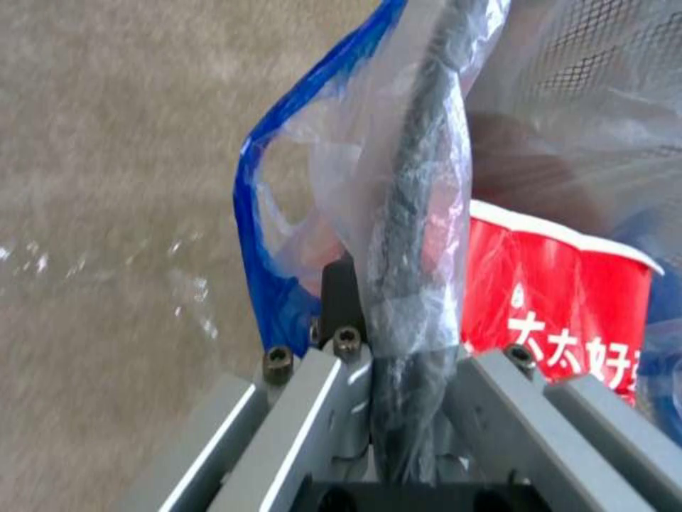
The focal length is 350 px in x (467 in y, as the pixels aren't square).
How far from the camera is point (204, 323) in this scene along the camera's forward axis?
1.302 ft

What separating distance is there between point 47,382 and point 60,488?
0.079 metres

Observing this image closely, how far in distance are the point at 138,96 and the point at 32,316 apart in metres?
0.215

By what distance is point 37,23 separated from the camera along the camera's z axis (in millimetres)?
401

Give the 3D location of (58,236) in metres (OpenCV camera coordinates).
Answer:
(-0.301, -0.016, 0.366)

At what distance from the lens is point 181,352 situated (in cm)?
38.7

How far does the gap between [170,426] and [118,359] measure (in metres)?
0.077

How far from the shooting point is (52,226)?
366 mm

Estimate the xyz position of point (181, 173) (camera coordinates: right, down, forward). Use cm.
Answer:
(-19.0, -7.4, 41.4)

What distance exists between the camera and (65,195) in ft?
1.225

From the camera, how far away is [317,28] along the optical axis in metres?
0.520

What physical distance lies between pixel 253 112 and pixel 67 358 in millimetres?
296

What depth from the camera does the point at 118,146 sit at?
15.68 inches

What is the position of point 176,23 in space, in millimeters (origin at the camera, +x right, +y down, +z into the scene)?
(-216, -231, 453)

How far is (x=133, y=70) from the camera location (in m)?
0.422

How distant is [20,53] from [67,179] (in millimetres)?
126

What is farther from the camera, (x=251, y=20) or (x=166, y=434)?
(x=251, y=20)

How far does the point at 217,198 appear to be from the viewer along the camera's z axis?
0.420m

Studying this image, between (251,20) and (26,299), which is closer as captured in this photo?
(26,299)

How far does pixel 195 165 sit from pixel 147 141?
58 millimetres
